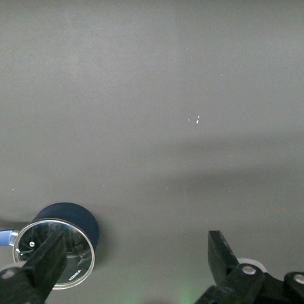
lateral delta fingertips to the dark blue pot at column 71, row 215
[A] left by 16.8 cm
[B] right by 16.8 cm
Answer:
[A]
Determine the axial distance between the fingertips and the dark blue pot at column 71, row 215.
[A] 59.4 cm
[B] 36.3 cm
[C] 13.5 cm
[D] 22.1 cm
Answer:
[B]
